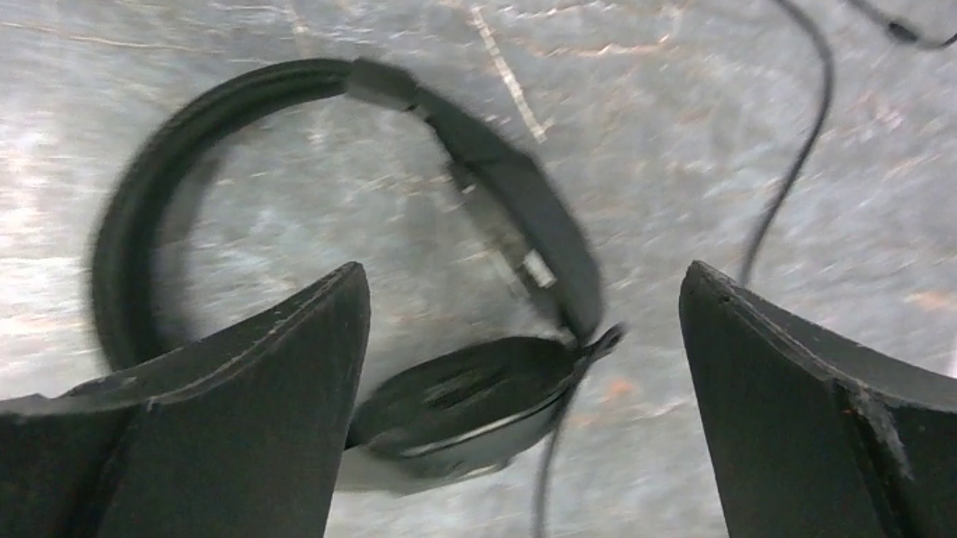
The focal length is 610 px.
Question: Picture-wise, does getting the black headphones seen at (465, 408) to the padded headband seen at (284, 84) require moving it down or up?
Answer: up

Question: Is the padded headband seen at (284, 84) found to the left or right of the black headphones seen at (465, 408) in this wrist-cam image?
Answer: left

